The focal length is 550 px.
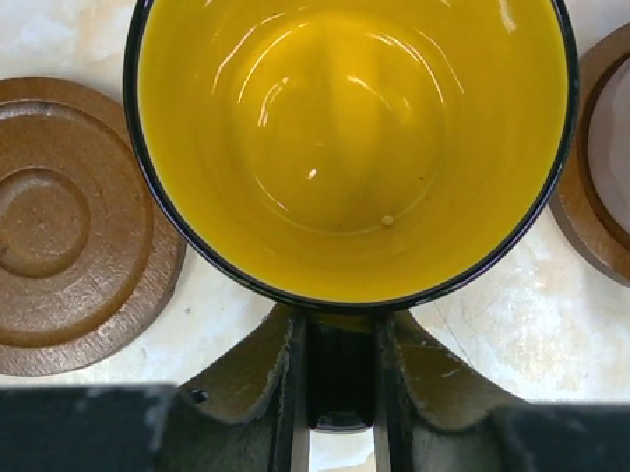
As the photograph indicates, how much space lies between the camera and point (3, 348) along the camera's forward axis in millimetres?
202

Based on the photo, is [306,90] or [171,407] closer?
[171,407]

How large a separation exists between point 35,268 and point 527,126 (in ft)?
0.588

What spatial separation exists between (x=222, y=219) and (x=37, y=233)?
0.122 metres

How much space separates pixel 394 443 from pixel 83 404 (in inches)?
2.10

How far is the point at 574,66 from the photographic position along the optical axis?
0.332 ft

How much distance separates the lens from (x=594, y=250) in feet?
0.641

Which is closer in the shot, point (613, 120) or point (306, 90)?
point (306, 90)

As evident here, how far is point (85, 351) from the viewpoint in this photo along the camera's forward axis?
203 mm

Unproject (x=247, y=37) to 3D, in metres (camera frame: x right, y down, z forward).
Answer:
(-0.016, -0.048, 0.132)

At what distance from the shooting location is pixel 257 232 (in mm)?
133

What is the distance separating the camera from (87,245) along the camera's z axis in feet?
0.670

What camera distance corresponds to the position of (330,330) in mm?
118

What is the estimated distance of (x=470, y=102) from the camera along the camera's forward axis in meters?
0.131

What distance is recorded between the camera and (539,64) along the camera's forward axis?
10.8 centimetres

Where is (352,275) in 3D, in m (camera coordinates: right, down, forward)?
(0.009, 0.009, 0.122)

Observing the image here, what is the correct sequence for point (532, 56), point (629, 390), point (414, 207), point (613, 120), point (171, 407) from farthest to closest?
point (629, 390)
point (613, 120)
point (414, 207)
point (532, 56)
point (171, 407)

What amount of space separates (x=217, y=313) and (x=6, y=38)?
0.135 meters

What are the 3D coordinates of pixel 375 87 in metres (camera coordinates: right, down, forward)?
(0.016, -0.039, 0.142)

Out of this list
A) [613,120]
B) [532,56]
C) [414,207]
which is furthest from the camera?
[613,120]

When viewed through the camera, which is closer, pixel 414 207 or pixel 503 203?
pixel 503 203

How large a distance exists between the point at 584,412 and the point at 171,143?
3.83 inches
